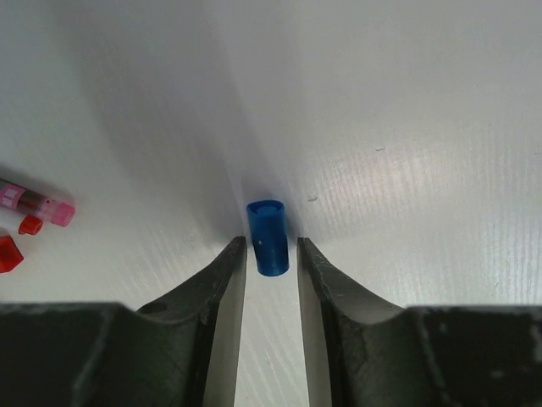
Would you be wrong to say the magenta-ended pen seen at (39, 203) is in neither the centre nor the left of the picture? Yes
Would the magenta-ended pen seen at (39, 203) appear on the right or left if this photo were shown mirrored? Right
